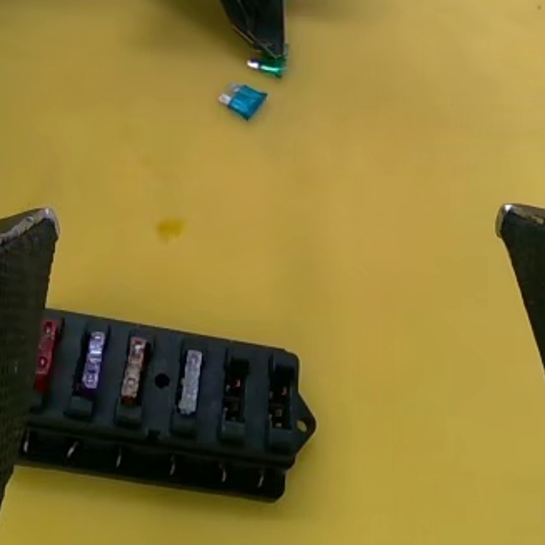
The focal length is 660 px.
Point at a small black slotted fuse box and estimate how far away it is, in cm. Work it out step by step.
Pixel: (139, 402)
Endpoints: (161, 483), (184, 332)
Span in pixels = √((184 - 161)² + (483 - 332)²) = 153 px
Physical span ≈ 4.6 cm
Distance from the camera = focal length × physical span / span in pixels = 660 × 4.6 / 153 = 19.8 cm
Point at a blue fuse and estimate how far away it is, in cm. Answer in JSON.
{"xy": [242, 100], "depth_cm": 31.0}
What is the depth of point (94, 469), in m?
0.200
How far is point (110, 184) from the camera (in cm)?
27.4
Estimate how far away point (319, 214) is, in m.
0.285
